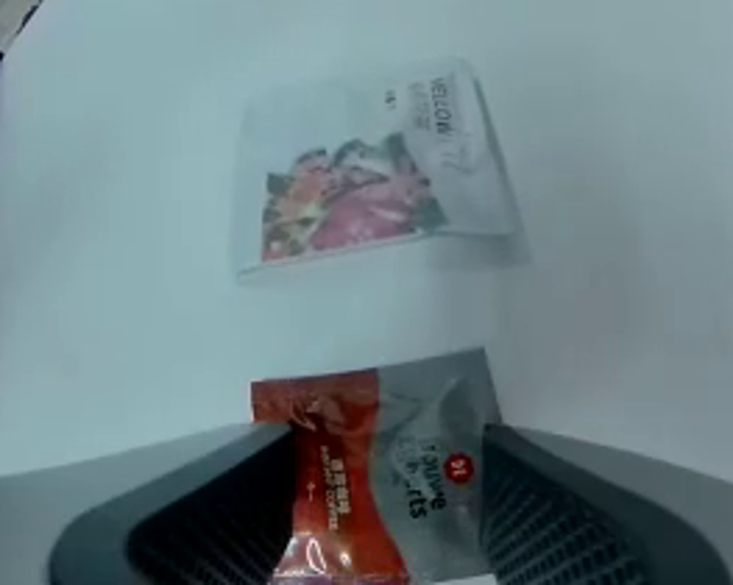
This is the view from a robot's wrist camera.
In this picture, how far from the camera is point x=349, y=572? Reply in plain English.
The distance between the lens and point x=349, y=572 is 4.1 inches.
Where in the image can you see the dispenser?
I don't see the dispenser anywhere in the frame.
